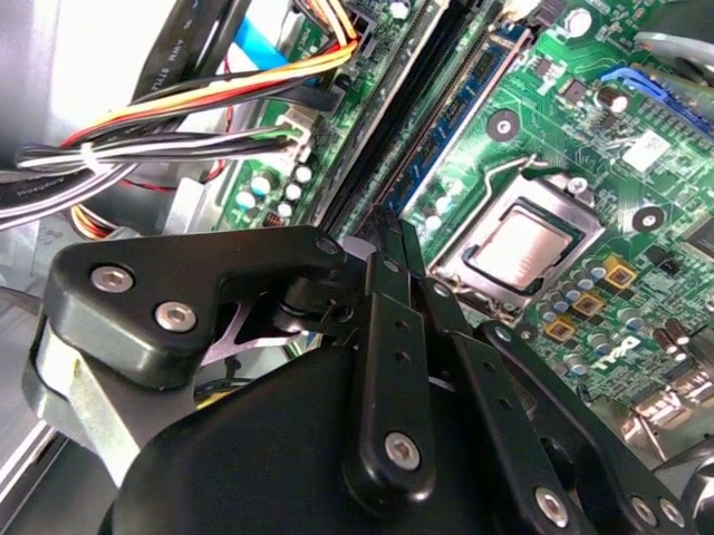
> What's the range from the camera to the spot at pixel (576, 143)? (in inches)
It's about 6.5 in away.
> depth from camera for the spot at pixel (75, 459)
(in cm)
Its depth is about 21.7 cm.
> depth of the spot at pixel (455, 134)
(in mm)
165 mm from the camera.
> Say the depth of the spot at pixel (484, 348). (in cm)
It's roughly 10.2 cm from the lens.
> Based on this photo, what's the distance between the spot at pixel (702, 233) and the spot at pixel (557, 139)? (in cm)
Looks like 7.7 cm.
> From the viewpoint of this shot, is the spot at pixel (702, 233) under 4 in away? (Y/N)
N
